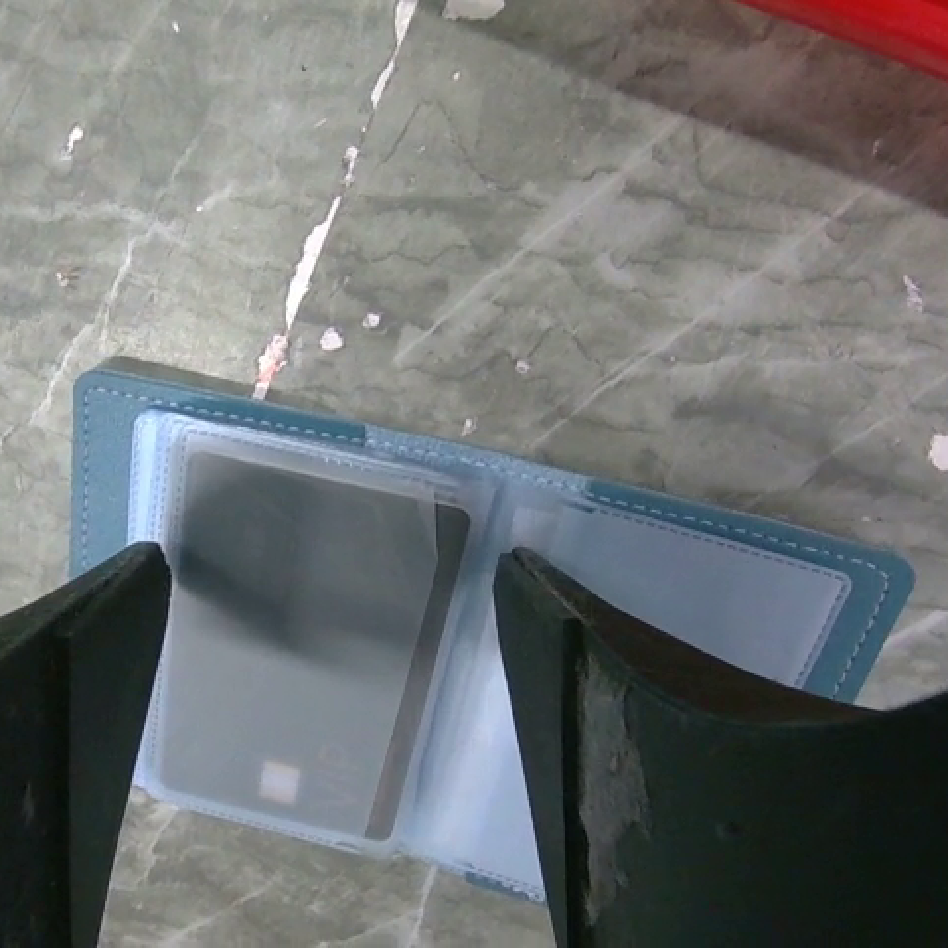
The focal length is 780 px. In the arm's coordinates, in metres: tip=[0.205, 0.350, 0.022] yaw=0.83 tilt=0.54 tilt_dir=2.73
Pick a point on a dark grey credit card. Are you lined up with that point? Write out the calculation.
Dark grey credit card: at (313, 581)
Going straight down, the gripper lands at: (352, 538)
Error right in the image ≈ -0.008 m
Error up in the image ≈ -0.010 m
Image right, in the arm's axes = (cos(yaw), sin(yaw)) = (cos(0.83), sin(0.83)) = (0.675, 0.738)
Image up, in the arm's axes = (-sin(yaw), cos(yaw)) = (-0.738, 0.675)
Move = error right * image right + error up * image up = -0.008 * (0.675, 0.738) + (-0.010) * (-0.738, 0.675) = (0.002, -0.013) m
Goal = tip + move = (0.205, 0.350) + (0.002, -0.013) = (0.207, 0.337) m
Length of the move = sqrt(0.002^2 + (-0.013)^2) = 0.013 m
Lined up (within 0.02 m)? 0.013 < 0.02, so yes
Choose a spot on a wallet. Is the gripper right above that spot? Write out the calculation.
Wallet: at (330, 710)
Going straight down, the gripper lands at: (352, 538)
Error right in the image ≈ -0.005 m
Error up in the image ≈ -0.043 m
Image right, in the arm's axes = (cos(yaw), sin(yaw)) = (cos(0.83), sin(0.83)) = (0.675, 0.738)
Image up, in the arm's axes = (-sin(yaw), cos(yaw)) = (-0.738, 0.675)
Move = error right * image right + error up * image up = -0.005 * (0.675, 0.738) + (-0.043) * (-0.738, 0.675) = (0.028, -0.033) m
Goal = tip + move = (0.205, 0.350) + (0.028, -0.033) = (0.233, 0.317) m
Length of the move = sqrt(0.028^2 + (-0.033)^2) = 0.043 m
Lined up (within 0.02 m)? 0.043 >= 0.02, so no
